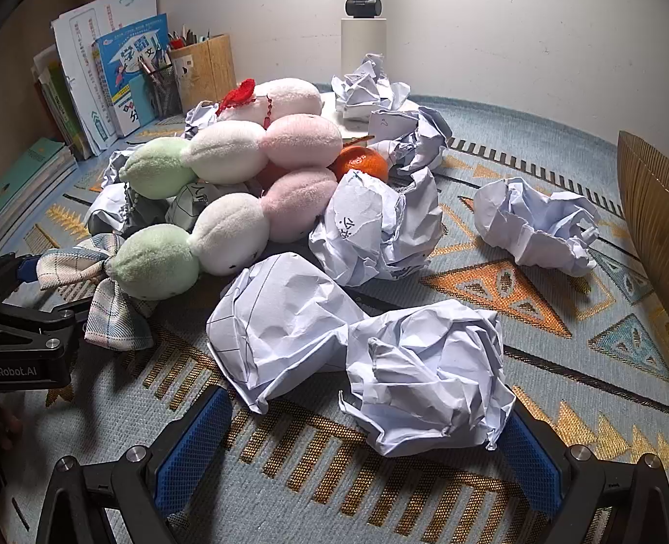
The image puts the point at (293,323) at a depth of 0.10 metres.
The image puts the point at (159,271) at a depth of 0.11 metres.
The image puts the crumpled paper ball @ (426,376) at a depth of 0.08 metres.
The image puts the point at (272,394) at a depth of 0.10 metres.
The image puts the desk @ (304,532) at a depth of 0.08 metres.
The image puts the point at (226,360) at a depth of 0.11 metres.
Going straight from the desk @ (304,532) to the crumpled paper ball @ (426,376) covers 0.07 metres.
